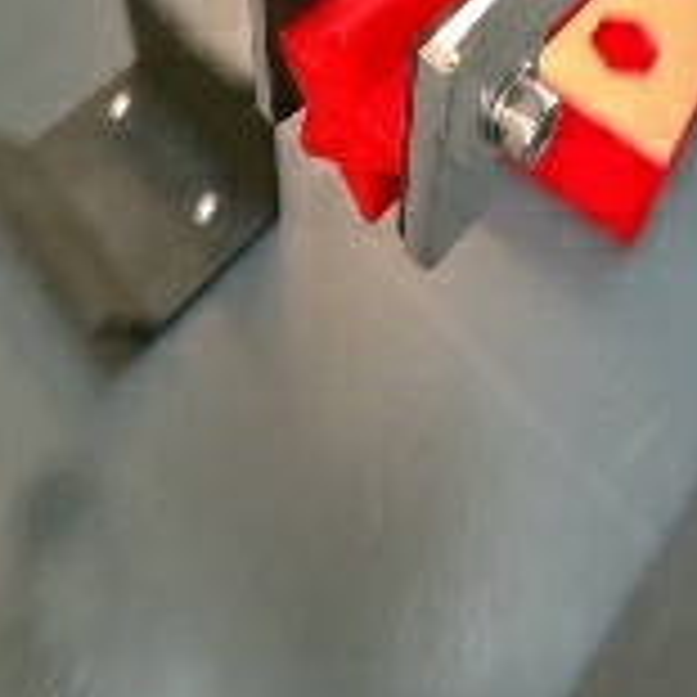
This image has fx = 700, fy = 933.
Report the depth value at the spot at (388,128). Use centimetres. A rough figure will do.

13

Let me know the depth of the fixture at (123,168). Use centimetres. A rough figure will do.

36

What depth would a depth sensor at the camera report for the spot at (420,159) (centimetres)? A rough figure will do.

11

